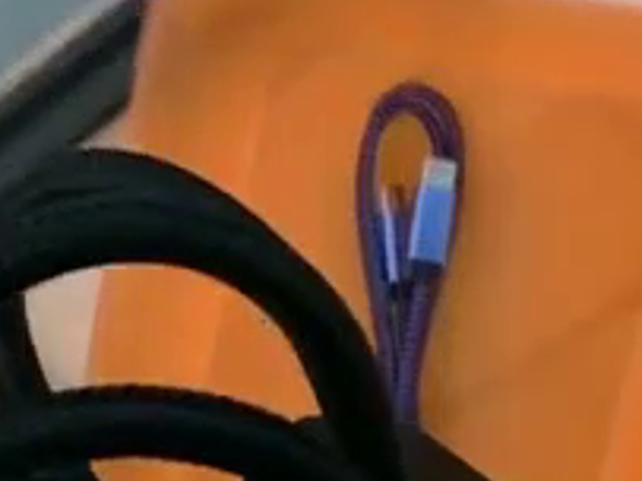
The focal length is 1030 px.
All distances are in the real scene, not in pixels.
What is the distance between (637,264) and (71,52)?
0.15 m

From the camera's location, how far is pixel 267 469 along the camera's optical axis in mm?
79

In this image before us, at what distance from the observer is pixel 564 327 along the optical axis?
0.26m

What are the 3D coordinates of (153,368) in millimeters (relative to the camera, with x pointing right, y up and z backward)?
(-45, -35, -273)

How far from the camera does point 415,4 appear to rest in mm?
212

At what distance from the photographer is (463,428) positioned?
0.27 meters

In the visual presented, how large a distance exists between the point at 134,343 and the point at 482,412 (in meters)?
0.09

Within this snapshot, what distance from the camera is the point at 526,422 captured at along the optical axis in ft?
0.86

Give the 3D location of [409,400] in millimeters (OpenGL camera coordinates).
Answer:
(22, -41, -262)

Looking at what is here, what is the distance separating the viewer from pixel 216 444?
0.08m

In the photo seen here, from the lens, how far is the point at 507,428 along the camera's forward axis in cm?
26.3

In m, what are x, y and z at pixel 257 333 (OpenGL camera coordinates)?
(-0.017, -0.025, -0.276)

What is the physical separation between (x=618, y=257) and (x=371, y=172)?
65 millimetres

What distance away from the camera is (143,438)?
7.7 cm

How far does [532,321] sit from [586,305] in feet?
0.04

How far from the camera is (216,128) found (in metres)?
0.27
